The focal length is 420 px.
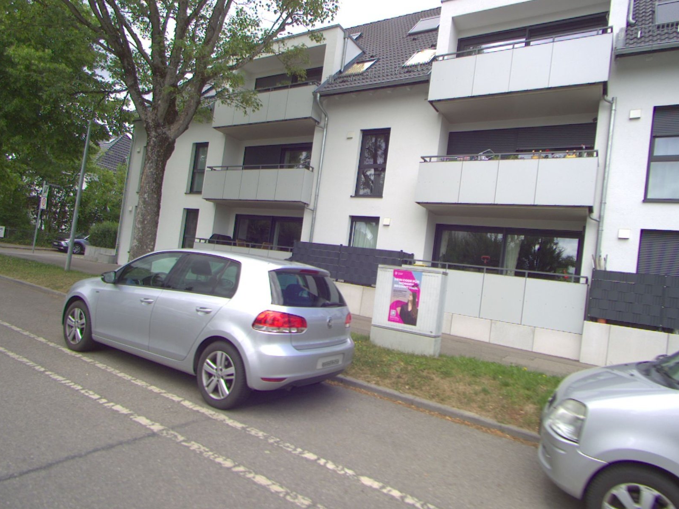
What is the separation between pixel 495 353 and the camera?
28.6 feet

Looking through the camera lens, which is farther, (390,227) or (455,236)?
(455,236)

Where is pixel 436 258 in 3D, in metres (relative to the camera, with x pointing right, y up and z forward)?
(3.05, -0.14, 13.06)

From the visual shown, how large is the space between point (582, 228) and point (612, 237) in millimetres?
1062

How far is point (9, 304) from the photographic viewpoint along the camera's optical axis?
7.98 meters

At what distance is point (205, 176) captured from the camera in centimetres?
1753

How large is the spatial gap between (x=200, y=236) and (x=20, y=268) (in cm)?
618

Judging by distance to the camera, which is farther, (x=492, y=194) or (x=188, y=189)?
(x=188, y=189)

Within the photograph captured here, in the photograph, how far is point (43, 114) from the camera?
665 inches

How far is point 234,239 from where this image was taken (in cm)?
1793

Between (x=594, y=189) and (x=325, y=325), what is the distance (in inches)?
321

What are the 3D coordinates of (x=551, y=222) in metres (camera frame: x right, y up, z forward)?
(5.77, 0.85, 11.31)

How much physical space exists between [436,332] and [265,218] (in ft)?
39.0

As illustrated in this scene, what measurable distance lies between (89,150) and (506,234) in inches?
620

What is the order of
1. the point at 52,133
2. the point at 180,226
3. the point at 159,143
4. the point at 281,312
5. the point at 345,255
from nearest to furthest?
the point at 281,312 < the point at 159,143 < the point at 345,255 < the point at 52,133 < the point at 180,226

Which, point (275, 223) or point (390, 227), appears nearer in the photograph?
point (390, 227)

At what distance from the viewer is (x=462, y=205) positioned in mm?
11129

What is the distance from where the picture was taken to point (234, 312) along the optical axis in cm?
404

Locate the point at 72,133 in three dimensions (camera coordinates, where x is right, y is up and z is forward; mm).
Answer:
(-10234, 4454, 16472)

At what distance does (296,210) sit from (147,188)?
673cm

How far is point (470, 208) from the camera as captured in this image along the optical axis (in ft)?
36.8

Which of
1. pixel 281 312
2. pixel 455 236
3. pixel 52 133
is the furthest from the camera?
pixel 52 133

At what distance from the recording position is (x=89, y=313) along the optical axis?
5148 millimetres
